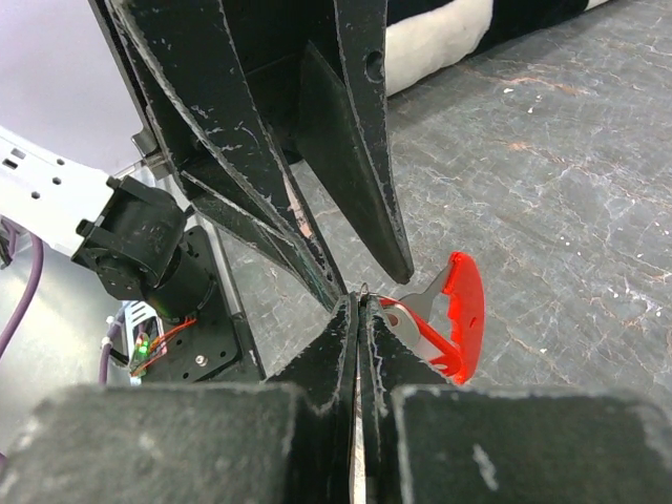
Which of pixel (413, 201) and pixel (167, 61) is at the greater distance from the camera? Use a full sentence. Checking pixel (413, 201) against pixel (167, 61), the farther from the camera turns out to be pixel (413, 201).
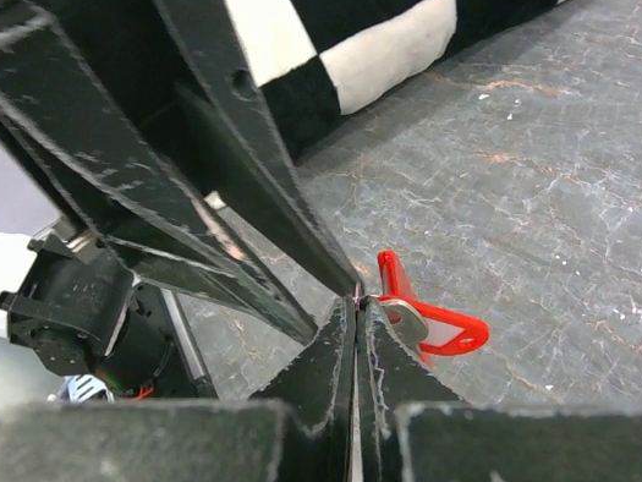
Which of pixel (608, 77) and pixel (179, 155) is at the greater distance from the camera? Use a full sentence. Checking pixel (608, 77) against pixel (179, 155), the farther from the camera turns out to be pixel (608, 77).
